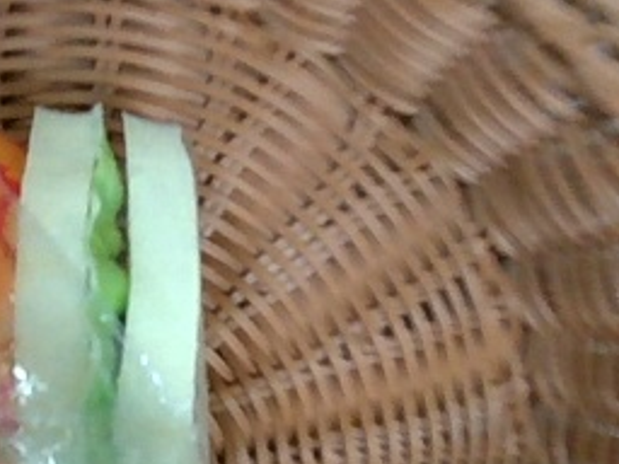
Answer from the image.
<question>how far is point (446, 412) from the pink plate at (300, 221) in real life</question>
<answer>I don't see a pink plate.</answer>
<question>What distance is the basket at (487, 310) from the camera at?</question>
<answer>I'd say 21.2 cm.</answer>
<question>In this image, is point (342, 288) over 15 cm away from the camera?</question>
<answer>yep</answer>
